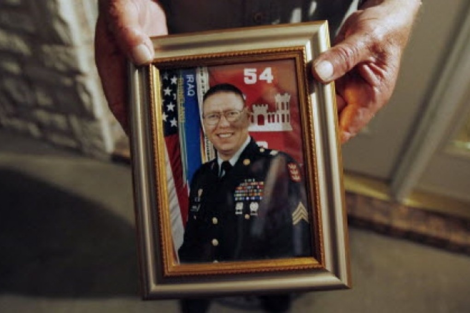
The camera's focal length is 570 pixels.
How far does the framed photograph lie from the point of view of this shot? 51.2 centimetres
distance the framed photograph at (237, 165) and point (185, 82) 8.8 centimetres
Range to point (198, 191)? 51.9 centimetres
What's the camera depth reading for point (281, 35)? 49.2 centimetres
Looking at this photo, what's the depth of point (185, 82)? 50.8 centimetres
what depth is point (221, 14) at 60.4 centimetres
If you stretched a string from point (221, 14) straight to point (281, 35), how long would it be? 13.3 centimetres
